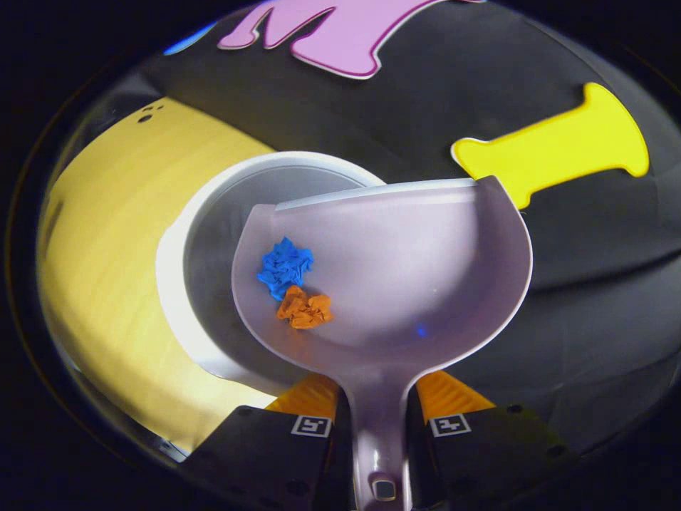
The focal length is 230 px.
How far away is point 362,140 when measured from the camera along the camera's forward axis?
322mm

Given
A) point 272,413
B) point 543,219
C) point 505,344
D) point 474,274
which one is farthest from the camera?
point 505,344

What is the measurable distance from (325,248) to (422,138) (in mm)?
221

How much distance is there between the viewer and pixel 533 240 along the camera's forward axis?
25.3 centimetres

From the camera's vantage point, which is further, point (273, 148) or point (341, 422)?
point (273, 148)

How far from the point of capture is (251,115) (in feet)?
1.280

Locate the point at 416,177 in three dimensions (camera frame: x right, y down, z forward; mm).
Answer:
(112, -137, 318)

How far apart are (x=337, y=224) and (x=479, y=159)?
0.204 m

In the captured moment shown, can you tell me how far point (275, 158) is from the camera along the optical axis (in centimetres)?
17.5

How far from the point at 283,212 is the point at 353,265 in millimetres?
83

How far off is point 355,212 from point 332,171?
7.5 centimetres

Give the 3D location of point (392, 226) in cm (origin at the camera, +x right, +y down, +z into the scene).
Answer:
(4.0, -2.5, 17.0)

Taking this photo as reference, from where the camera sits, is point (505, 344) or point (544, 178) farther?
point (505, 344)

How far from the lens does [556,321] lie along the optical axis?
11.37 inches

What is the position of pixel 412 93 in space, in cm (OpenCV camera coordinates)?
(7.7, -22.9, 20.4)

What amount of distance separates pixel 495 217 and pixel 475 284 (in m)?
0.062

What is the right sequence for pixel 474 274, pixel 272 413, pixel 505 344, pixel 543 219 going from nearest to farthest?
1. pixel 272 413
2. pixel 474 274
3. pixel 543 219
4. pixel 505 344

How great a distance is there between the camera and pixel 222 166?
42.7 centimetres

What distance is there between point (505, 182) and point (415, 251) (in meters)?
0.186

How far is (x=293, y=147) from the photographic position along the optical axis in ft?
1.438

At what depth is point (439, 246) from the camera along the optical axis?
160 millimetres

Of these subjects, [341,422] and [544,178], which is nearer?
[341,422]

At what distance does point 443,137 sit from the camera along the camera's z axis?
23.3 cm
